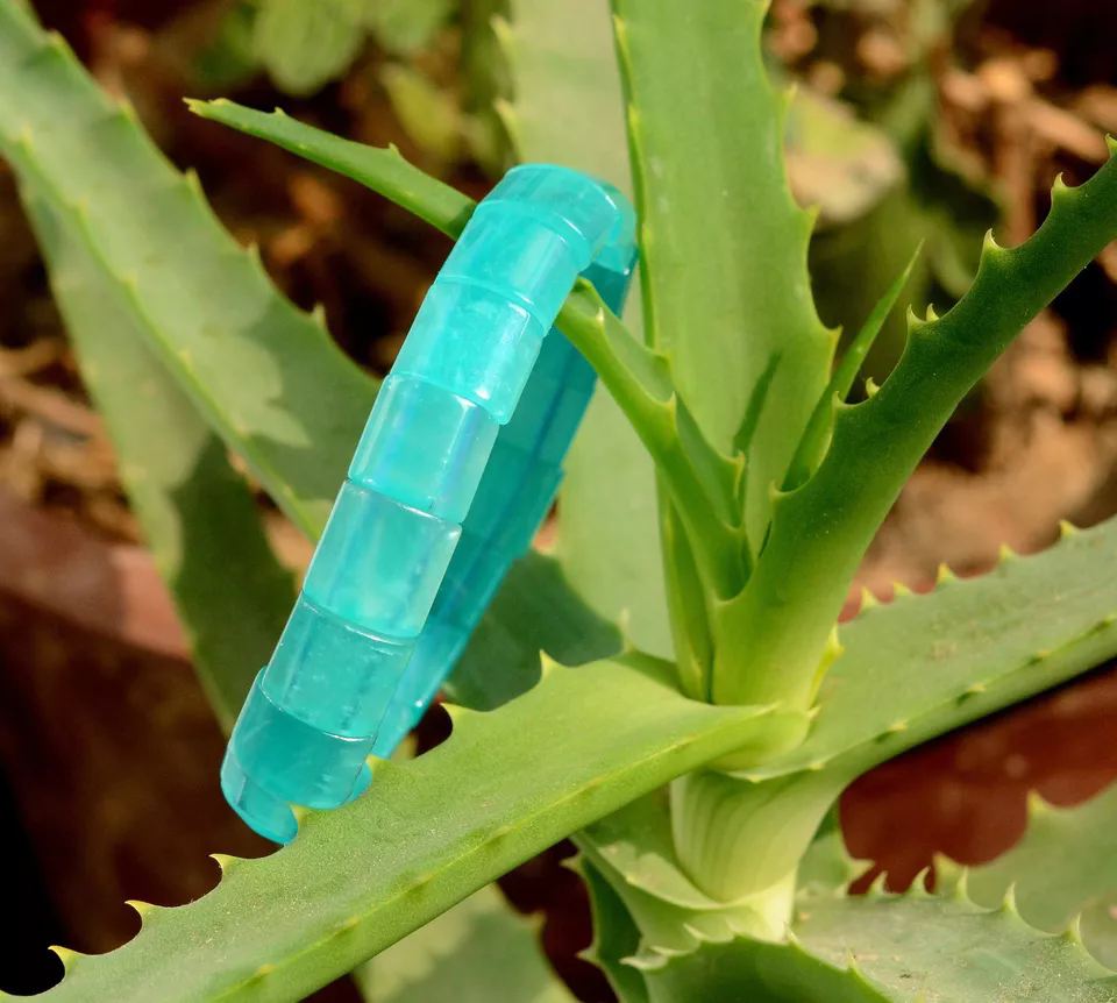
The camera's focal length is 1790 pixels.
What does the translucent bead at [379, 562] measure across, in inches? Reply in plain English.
The true width of the translucent bead at [379, 562] is 0.5 inches.
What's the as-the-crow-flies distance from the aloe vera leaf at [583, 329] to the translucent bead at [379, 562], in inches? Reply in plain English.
The actual distance between the aloe vera leaf at [583, 329] and the translucent bead at [379, 562] is close to 1.1 inches.
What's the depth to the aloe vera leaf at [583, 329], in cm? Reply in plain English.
The camera is separated from the aloe vera leaf at [583, 329] by 16.6 centimeters.
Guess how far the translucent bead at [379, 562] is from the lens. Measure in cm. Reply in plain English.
Relative to the camera, the translucent bead at [379, 562] sits at a depth of 16.3 centimeters.
